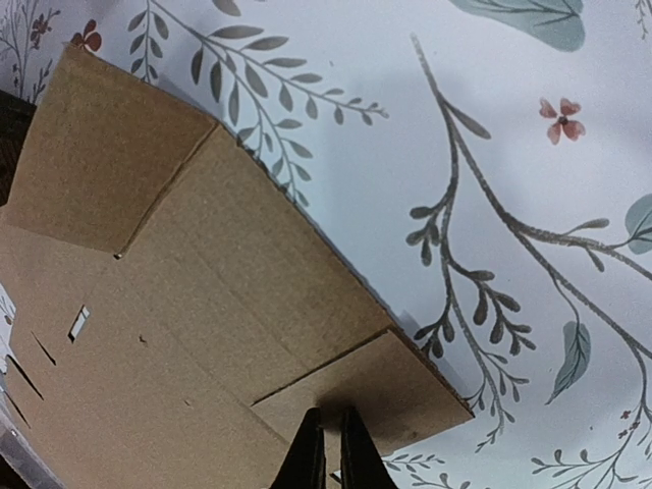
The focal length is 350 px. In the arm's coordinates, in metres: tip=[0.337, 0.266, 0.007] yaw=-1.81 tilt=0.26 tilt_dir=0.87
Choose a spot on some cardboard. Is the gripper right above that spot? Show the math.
Cardboard: pixel (227, 316)
Going straight down, the gripper lands at: (333, 418)
Error right in the picture ~ -0.030 m
Error up in the picture ~ 0.031 m
Picture right, in the arm's axes = (cos(yaw), sin(yaw)) = (cos(-1.81), sin(-1.81)) = (-0.237, -0.972)
Picture up, in the arm's axes = (-sin(yaw), cos(yaw)) = (0.972, -0.237)
Move = error right * picture right + error up * picture up = -0.030 * (-0.237, -0.972) + 0.031 * (0.972, -0.237) = (0.037, 0.022) m
New position = tip + move = (0.337, 0.266) + (0.037, 0.022) = (0.374, 0.288) m
Length of the move = sqrt(0.037**2 + 0.022**2) = 0.043 m
Lined up (within 0.02 m)? 0.043 >= 0.02, so no
